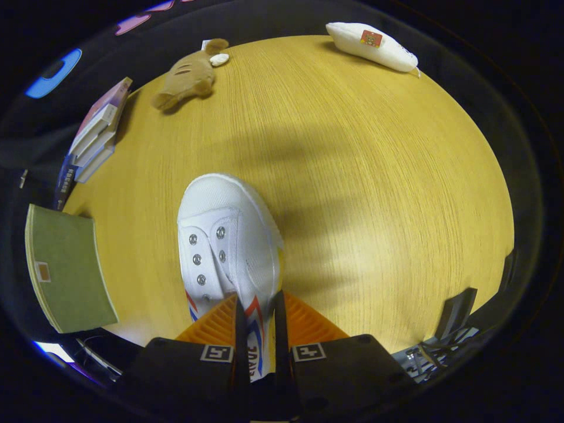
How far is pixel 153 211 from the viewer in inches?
9.42

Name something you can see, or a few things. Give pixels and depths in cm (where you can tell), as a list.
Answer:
- wooden table (382,193): 17.8 cm
- green storage box (67,269)
- white canvas shoe (226,235): 13.1 cm

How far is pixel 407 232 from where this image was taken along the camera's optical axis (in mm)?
166

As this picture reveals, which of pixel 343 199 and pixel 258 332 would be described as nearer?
pixel 258 332

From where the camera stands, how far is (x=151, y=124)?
280mm

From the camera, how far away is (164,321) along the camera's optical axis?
21.3 centimetres

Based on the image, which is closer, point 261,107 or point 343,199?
point 343,199

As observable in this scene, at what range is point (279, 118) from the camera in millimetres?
217

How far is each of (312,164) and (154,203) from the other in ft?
0.745

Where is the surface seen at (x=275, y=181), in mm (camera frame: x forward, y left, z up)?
(204, 7, 36)

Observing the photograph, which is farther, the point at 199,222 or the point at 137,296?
the point at 137,296

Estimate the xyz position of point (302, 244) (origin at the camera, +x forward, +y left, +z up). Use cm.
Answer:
(18.8, -2.0, -3.7)

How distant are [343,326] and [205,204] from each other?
197 mm

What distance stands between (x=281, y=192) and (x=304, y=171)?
35mm

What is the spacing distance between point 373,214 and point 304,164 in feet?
0.307

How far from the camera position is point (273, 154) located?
210 millimetres

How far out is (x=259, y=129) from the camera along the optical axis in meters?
0.219

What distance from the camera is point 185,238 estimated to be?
14.4 cm
